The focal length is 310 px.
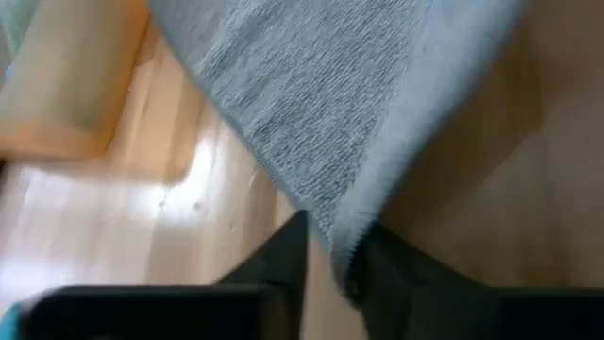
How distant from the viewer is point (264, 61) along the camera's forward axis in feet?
0.51

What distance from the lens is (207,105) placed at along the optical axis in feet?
0.58

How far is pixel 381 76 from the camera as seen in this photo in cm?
11.8

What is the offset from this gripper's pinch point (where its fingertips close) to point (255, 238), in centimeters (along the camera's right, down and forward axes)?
(-3.1, 1.0, 2.3)

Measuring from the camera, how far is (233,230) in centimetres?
14.1

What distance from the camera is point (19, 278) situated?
257 millimetres

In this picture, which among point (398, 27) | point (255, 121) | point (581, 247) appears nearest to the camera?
point (581, 247)

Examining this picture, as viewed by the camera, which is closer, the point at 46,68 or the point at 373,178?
the point at 373,178

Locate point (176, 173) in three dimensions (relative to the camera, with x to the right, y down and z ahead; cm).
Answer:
(-7.5, 0.0, 17.7)

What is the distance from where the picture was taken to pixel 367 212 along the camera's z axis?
4.06 inches

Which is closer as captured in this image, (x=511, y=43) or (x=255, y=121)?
(x=511, y=43)

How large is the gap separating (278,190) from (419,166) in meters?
0.06

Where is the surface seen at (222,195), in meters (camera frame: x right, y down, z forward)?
(-0.040, 0.011, 0.151)

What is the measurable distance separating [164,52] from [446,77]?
8.01 inches

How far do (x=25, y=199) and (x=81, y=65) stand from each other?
18.4cm

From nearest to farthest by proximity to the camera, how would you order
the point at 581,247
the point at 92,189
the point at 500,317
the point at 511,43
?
the point at 500,317
the point at 581,247
the point at 511,43
the point at 92,189

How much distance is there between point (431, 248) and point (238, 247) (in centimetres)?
8.2

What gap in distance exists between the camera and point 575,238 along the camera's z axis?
3.03 inches

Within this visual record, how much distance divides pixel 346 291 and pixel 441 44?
3.60 inches

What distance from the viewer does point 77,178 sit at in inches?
9.79

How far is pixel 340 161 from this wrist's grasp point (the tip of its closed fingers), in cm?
2.5

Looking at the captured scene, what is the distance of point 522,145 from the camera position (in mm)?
88

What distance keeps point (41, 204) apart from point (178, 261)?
0.694 feet

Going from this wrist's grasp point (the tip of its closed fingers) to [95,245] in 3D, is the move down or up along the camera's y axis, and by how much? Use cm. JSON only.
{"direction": "down", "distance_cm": 3.0}

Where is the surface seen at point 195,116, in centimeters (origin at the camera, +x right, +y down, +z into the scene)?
(-6.4, -3.3, 18.1)

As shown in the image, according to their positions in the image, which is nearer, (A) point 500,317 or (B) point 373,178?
(A) point 500,317

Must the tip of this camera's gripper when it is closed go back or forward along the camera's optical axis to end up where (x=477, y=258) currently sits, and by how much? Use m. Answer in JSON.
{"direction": "back", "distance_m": 0.023}
